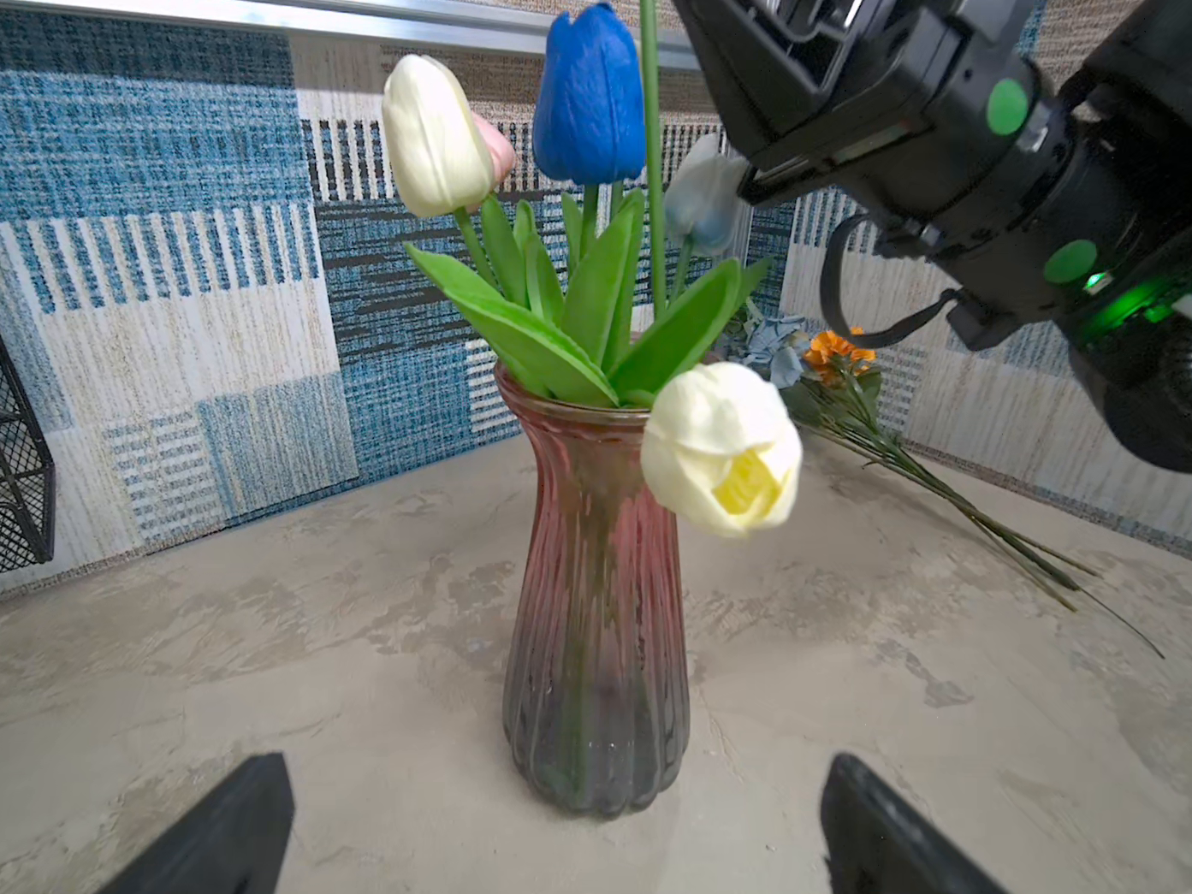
need width of the blue tulip
(in millimeters) Roughly is fine.
Answer: Probably around 29 mm.
